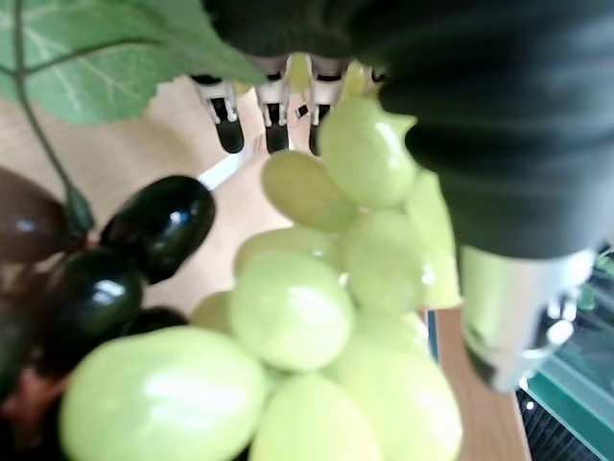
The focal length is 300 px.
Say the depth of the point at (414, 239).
3.4 in.
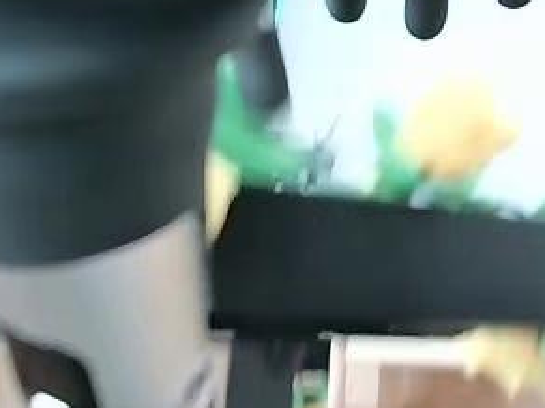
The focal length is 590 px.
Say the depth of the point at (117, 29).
2.1 in.
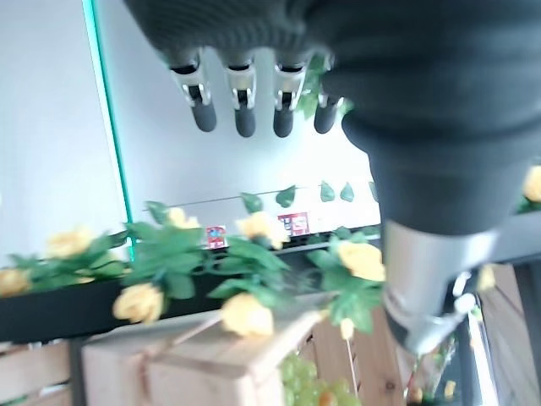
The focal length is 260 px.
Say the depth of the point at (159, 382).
4.3 in.
